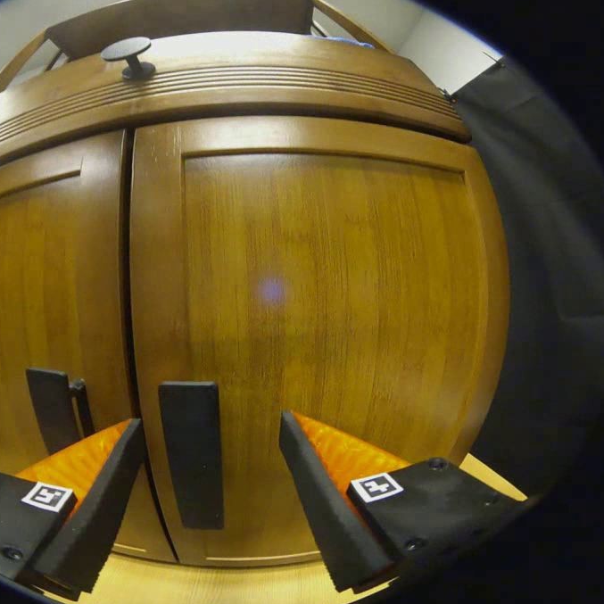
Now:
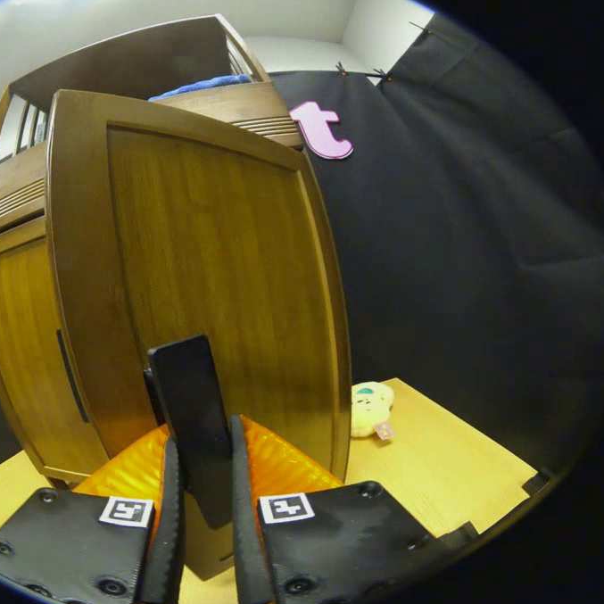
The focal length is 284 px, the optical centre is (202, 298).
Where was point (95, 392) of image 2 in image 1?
moved
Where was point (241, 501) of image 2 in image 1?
on the gripper
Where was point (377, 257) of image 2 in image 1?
hidden
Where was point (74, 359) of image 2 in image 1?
moved
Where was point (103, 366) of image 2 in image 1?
moved
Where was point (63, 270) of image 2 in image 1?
moved
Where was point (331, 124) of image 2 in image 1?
hidden
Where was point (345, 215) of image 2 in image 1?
hidden
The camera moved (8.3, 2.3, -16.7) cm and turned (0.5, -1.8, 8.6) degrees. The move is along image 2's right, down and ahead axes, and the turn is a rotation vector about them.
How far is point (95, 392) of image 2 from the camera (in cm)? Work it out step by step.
Same point in image 1: it moved, so can't triangulate
Depth by eye ≈ 13.1 cm
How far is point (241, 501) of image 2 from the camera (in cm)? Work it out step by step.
Same point in image 1: it moves with the camera, so can't triangulate
Depth by eye ≈ 7.1 cm
